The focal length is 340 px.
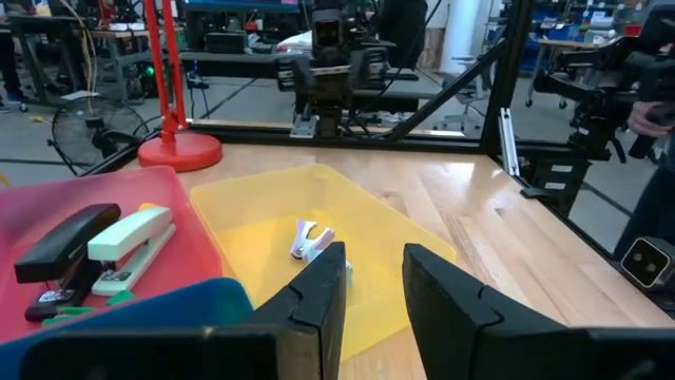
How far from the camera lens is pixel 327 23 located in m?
0.54

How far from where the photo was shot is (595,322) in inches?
12.97

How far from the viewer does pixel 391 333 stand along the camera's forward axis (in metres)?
0.31

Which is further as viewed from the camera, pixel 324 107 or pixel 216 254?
pixel 324 107

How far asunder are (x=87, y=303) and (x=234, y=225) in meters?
0.17

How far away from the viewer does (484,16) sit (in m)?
4.37

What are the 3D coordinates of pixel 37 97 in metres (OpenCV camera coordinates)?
(-3.516, -1.114, 3.929)

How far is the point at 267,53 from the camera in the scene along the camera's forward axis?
3.421 ft

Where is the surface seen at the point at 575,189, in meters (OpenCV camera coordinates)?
(0.550, -0.010, 0.792)

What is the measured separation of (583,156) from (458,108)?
129.62 inches

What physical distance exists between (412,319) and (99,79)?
516.9 cm

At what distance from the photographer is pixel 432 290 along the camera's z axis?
0.260 ft

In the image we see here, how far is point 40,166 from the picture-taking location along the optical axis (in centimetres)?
269.3

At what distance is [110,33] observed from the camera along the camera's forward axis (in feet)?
12.71

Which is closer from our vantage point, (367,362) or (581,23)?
(367,362)

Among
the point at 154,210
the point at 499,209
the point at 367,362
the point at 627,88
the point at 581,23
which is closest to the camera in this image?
the point at 367,362

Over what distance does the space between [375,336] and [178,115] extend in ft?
1.75

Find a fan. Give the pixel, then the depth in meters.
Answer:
[90, 131], 2.305 meters
